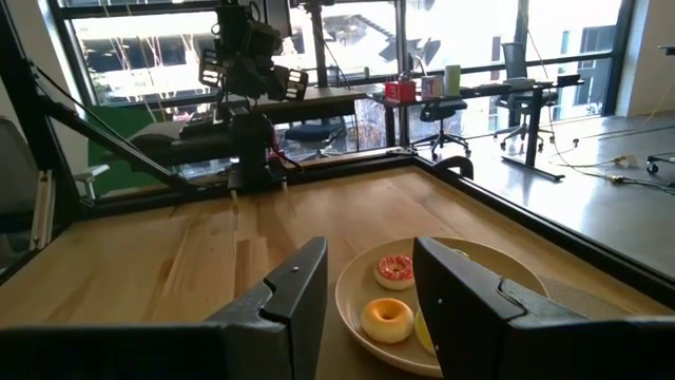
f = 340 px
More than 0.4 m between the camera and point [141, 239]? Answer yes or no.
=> yes
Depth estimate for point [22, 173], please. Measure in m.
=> 1.351 m
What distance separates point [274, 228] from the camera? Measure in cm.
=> 56.3 cm
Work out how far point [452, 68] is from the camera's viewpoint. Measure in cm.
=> 251.5 cm
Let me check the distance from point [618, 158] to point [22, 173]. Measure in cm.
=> 411.0 cm
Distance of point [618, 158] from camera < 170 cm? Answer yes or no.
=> no
